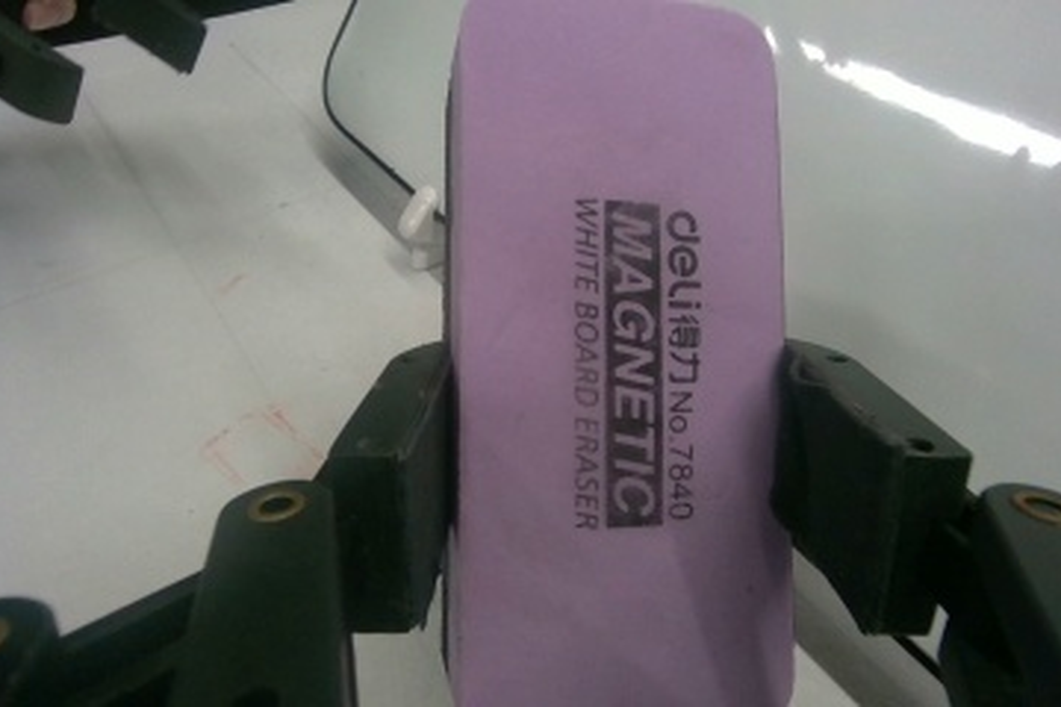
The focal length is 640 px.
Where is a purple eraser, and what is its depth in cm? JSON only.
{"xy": [623, 543], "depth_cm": 8.8}
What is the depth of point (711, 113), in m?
0.093
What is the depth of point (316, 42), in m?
0.432
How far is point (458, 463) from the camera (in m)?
0.086
